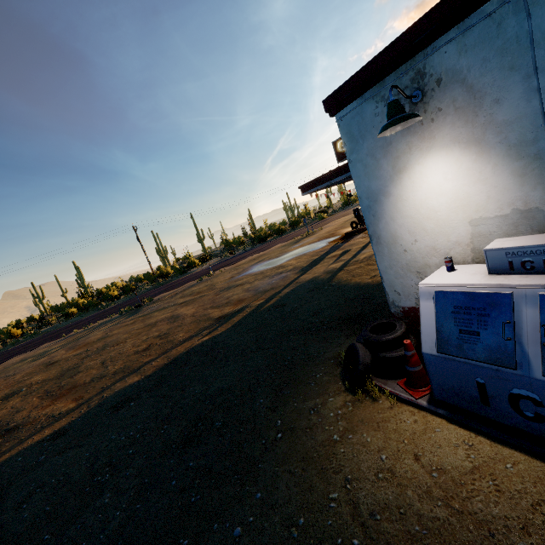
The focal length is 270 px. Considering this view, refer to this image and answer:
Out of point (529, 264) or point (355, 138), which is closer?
point (529, 264)

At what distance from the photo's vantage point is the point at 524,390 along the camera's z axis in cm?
257

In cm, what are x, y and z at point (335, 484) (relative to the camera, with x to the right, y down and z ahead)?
(71, 238, 306)

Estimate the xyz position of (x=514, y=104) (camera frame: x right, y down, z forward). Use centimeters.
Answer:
(228, -158, 257)

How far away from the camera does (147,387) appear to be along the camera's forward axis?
7.55 meters

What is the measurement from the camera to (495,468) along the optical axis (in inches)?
103

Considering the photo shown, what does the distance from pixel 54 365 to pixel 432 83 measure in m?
17.8

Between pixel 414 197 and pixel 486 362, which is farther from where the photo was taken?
pixel 414 197

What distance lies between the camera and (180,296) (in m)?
20.3

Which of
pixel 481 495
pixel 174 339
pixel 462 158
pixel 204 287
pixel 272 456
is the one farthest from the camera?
pixel 204 287

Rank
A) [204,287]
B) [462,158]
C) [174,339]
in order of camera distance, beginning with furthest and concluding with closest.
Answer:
[204,287] > [174,339] > [462,158]

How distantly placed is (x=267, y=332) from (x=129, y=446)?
14.0 ft

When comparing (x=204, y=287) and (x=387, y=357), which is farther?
(x=204, y=287)

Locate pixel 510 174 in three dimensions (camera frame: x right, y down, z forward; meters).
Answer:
(2.43, -0.99, 2.78)

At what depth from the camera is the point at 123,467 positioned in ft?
15.5

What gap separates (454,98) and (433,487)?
3998 millimetres

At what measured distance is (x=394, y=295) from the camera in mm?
4500

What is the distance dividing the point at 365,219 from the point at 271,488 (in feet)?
13.1

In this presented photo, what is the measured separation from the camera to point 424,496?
264cm

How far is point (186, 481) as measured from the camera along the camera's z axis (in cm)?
400

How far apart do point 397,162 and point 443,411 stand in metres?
3.20

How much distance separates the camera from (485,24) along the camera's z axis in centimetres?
252

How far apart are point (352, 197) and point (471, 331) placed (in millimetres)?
59541
